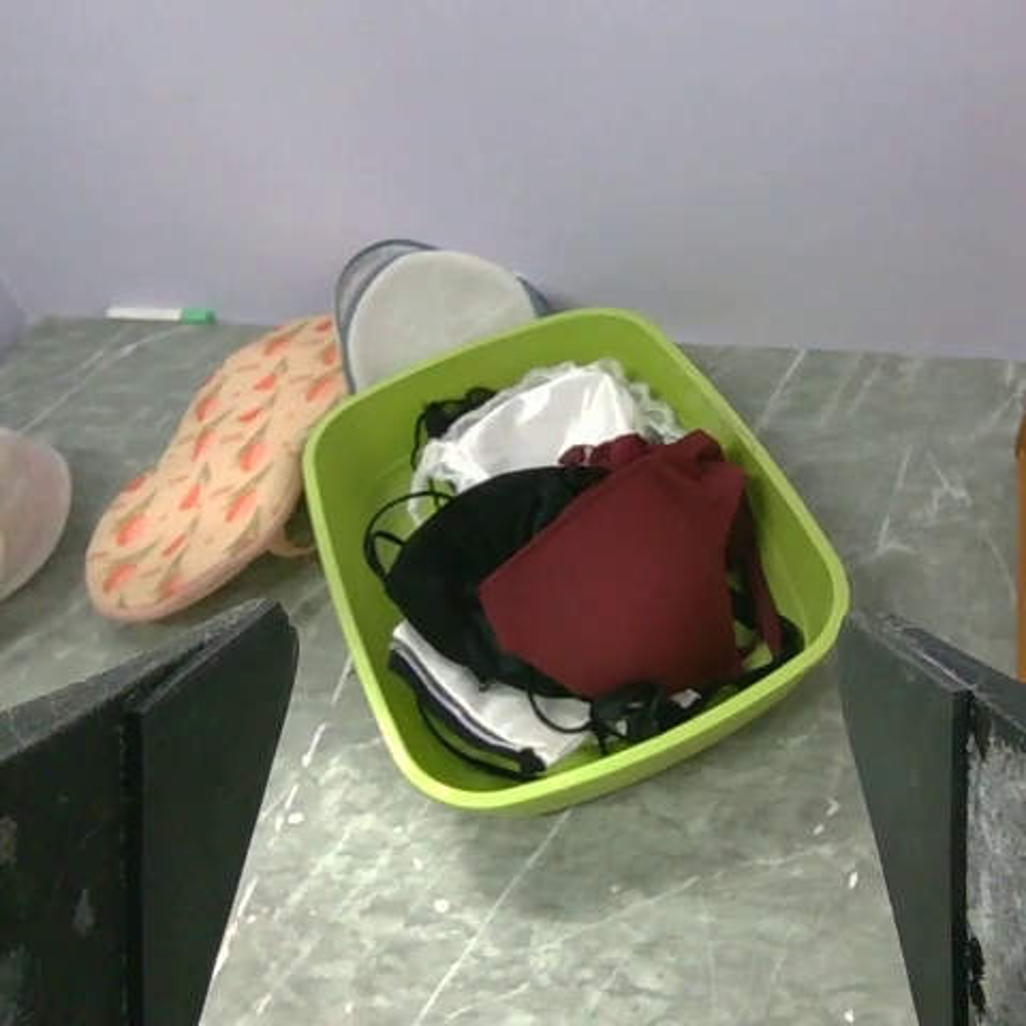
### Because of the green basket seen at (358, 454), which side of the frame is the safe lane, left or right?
right

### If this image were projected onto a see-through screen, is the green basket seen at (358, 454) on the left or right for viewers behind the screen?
right

